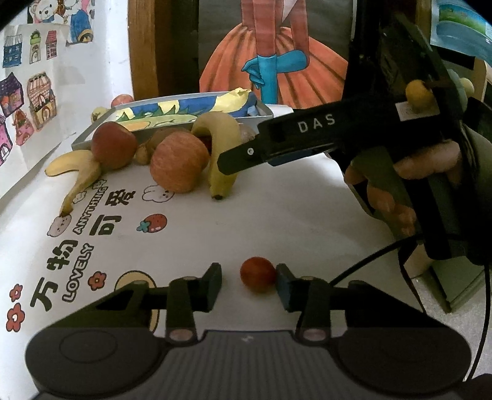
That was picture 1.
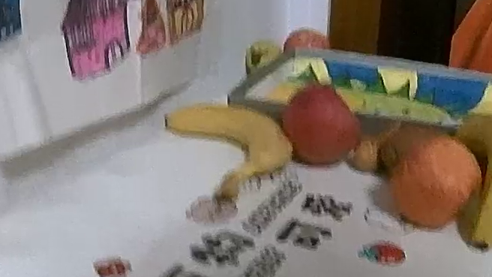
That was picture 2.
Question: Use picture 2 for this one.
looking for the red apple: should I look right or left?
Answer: right

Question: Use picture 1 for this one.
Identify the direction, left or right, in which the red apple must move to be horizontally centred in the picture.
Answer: right

